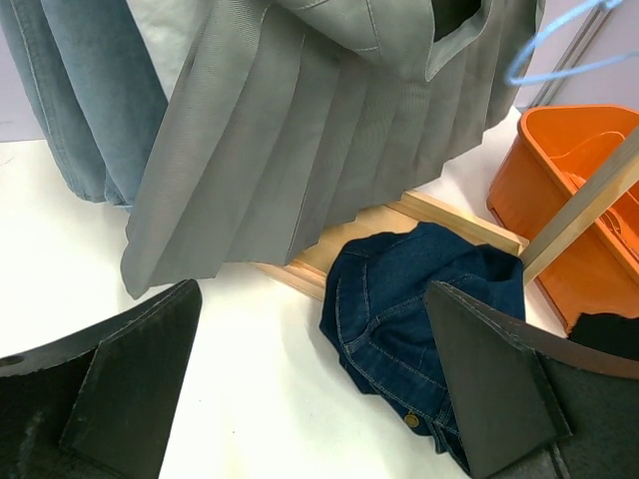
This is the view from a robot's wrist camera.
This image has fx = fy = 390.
Relative to the camera, pixel (373, 415) sits at a depth of 46.4cm.
The grey pleated skirt at (301, 150) is at a depth of 37.5cm.
From the viewpoint of this photo, pixel (357, 225) is 63.7cm away.
The distance separating pixel (0, 351) and the grey pleated skirt at (301, 150) is roughly 42.4cm.
The vector from pixel (445, 354) to pixel (357, 225) has a length of 50.9cm.
